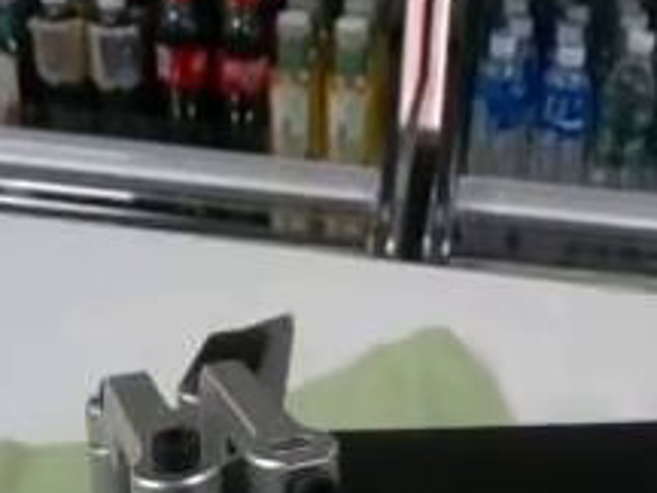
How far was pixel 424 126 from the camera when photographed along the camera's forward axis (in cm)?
115.9

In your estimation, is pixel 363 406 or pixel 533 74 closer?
pixel 363 406

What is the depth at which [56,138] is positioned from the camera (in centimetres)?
126.7

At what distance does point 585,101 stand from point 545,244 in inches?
7.12

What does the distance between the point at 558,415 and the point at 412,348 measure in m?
0.057

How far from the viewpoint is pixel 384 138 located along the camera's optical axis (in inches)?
46.40

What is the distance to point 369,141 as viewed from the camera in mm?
1261

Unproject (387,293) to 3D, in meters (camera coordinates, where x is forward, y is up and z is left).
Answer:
(0.389, -0.018, -0.024)

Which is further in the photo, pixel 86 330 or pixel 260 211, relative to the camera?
pixel 260 211

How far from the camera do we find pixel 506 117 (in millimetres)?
1200

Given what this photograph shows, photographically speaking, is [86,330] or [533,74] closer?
[86,330]

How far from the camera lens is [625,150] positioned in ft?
3.943

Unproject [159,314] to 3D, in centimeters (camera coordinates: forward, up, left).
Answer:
(37.8, -2.4, 5.8)

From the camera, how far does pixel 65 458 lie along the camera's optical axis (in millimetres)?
320

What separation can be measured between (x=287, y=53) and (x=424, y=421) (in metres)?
0.951

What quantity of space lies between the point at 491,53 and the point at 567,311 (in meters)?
0.869

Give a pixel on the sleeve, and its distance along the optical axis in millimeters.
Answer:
[409, 391], 341 millimeters

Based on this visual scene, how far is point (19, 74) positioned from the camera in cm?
132.1
